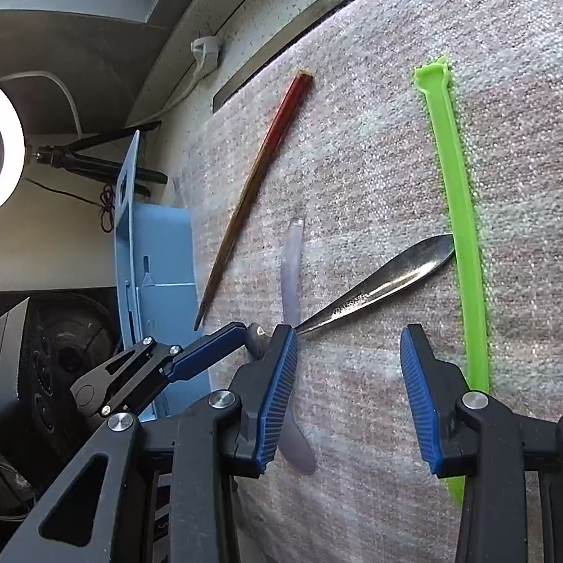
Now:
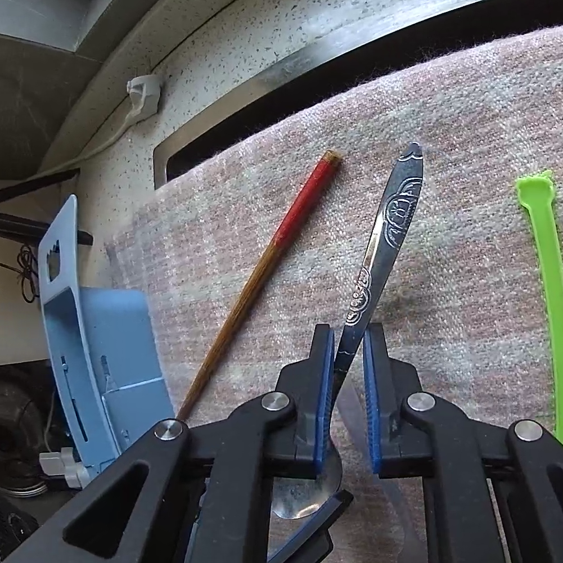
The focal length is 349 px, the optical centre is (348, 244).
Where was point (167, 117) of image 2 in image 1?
[224, 69]
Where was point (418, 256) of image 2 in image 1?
[356, 146]
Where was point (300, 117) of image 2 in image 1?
[289, 50]
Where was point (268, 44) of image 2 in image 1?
[294, 2]
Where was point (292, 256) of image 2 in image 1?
[277, 159]
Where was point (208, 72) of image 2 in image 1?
[253, 30]
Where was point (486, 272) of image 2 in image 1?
[405, 154]
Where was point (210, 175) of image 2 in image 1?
[234, 104]
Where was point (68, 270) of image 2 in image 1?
[128, 191]
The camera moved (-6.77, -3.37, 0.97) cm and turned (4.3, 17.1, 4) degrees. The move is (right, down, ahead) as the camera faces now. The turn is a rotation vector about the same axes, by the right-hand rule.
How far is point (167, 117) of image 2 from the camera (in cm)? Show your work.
In image 1: (224, 69)
Lens distortion: too large to triangulate
Depth by eye ≈ 25.8 cm
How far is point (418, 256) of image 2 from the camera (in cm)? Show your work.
In image 1: (356, 146)
Lens distortion: small
Without the rotation = (356, 146) rotated by (-4.3, -17.1, -4) degrees = (244, 174)
Parallax in x = 244 - 418 = -174 px
Pixels from centre = 244 - 348 = -104 px
Depth = (focal length * move right - pixels from centre * move ahead) / parallax = (349 * (-6.77) - (-104) * 0.97) / (-174) = (-2362.73 - (-100.88)) / (-174) = -2261.85 / (-174) = 13.0 cm
